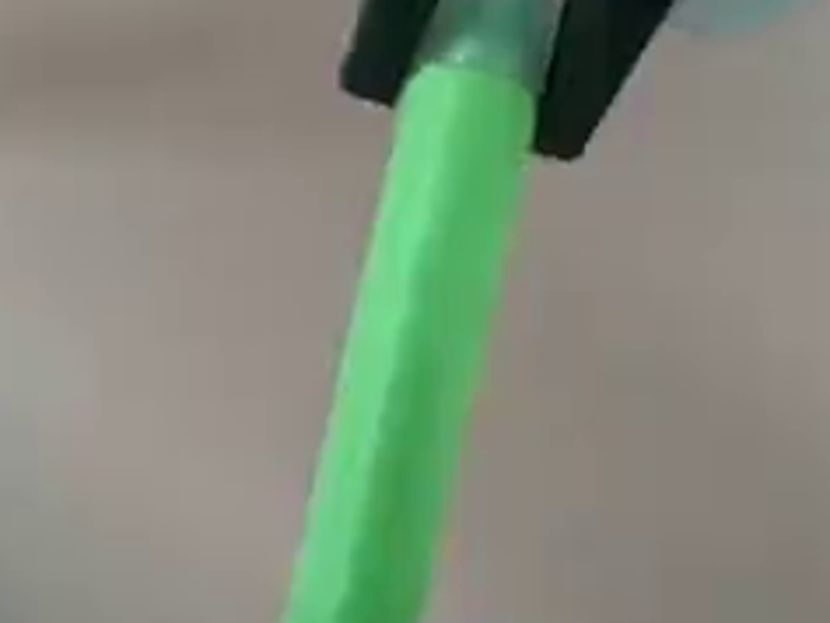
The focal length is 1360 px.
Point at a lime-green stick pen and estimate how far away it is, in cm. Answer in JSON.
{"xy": [467, 110], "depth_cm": 14.1}
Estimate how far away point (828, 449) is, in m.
0.535
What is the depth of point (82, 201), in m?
0.588
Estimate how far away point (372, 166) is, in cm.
57.5
